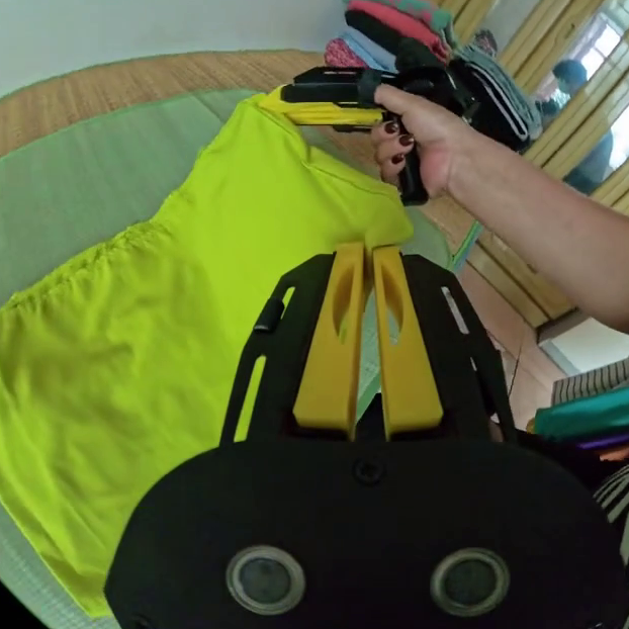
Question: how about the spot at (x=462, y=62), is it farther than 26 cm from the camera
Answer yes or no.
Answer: Yes

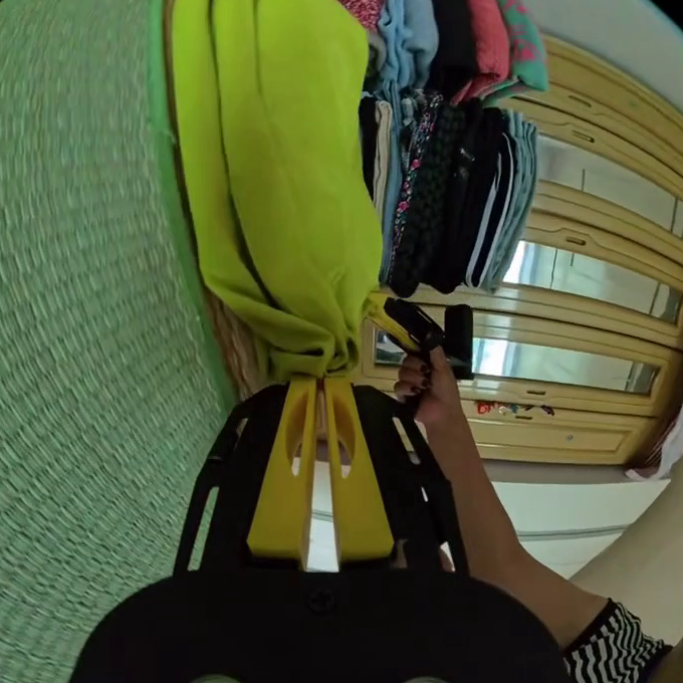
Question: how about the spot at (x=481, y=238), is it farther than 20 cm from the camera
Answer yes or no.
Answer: Yes

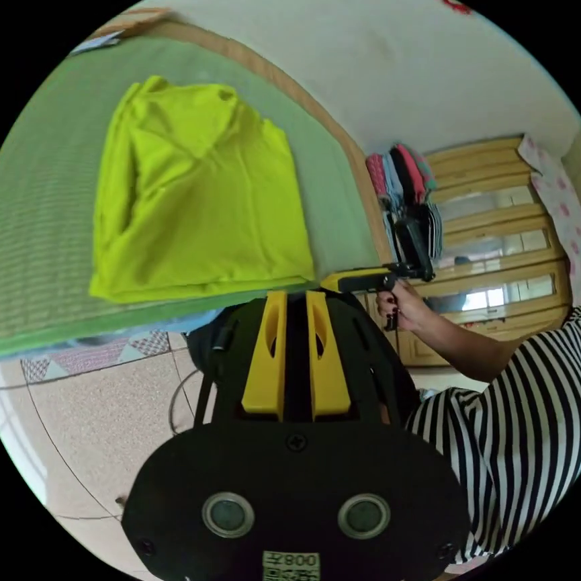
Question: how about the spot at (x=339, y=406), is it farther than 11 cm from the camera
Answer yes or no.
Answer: No

